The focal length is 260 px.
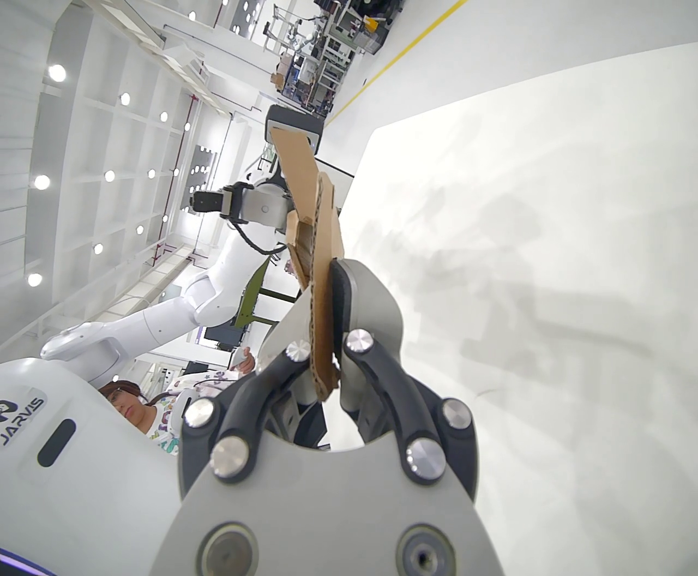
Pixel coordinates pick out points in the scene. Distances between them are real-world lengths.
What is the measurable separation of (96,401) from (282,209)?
17.14 inches

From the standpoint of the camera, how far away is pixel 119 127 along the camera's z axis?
4.187 metres

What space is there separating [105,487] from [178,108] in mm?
7207

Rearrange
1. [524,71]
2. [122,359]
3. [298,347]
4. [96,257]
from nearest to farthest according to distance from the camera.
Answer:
[298,347] → [122,359] → [524,71] → [96,257]

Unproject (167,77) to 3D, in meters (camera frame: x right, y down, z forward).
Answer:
(-3.378, -3.674, 4.681)

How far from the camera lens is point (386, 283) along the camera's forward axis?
42.9 cm

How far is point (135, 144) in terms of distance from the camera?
4676 mm

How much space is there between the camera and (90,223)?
4.306 metres

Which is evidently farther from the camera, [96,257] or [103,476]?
[96,257]

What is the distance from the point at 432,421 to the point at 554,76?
0.339 meters

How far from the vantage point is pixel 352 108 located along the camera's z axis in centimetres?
307.1

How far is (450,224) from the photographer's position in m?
0.326

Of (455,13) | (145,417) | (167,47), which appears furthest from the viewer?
(167,47)

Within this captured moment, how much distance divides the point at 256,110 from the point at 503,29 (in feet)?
18.382

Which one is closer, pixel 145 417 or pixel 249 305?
pixel 145 417

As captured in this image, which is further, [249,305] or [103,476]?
[249,305]

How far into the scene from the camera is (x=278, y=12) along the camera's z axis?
3.899 m

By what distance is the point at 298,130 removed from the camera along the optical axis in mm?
302

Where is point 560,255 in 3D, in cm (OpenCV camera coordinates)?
(16.9, -1.2, 19.6)

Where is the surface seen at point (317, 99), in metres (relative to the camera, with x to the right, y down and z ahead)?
(-0.448, -2.801, 4.190)

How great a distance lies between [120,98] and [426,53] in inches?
191.39

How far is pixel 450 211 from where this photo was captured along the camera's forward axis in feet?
1.091

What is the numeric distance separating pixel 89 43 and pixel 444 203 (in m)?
5.246
